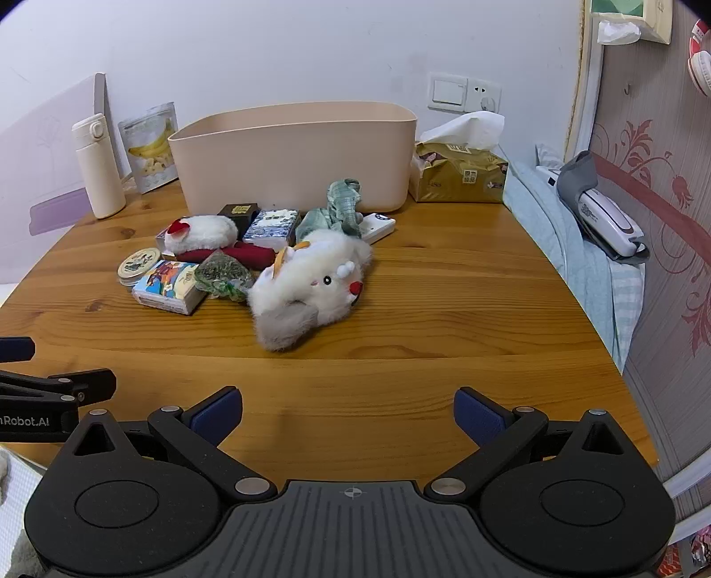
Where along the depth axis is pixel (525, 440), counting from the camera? approximately 2.8 inches
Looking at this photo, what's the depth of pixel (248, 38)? approximately 19.8 inches
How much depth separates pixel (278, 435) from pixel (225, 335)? approximately 2.3 inches
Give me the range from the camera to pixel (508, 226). approximately 15.1 inches
